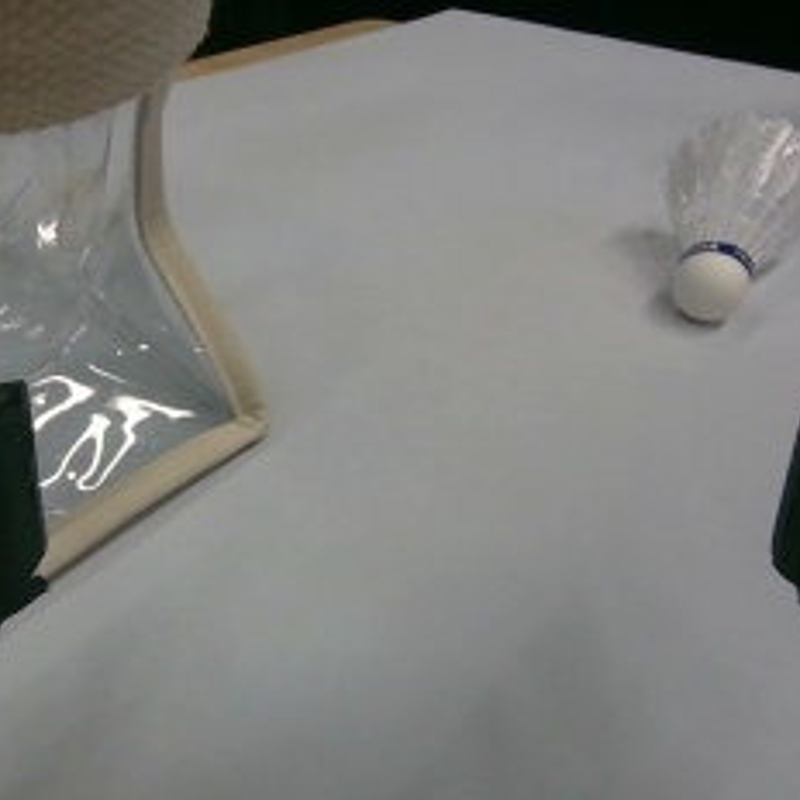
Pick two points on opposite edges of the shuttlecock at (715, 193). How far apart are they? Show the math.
Actual size: about 5.7 cm
Endpoints: (673, 157), (782, 252)
Apparent size = sqrt((782 - 673)^2 + (252 - 157)^2) = 145 px
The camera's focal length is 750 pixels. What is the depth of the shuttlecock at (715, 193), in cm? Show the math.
Distance from the camera = focal length * actual size / apparent size = 750 * 5.7 / 145 = 29.5 cm
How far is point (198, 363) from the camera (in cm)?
24.6
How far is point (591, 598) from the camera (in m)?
0.18
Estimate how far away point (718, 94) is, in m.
0.50
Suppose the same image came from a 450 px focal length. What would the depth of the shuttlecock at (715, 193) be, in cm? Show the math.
Distance from the camera = focal length * actual size / apparent size = 450 * 5.7 / 145 = 17.7 cm
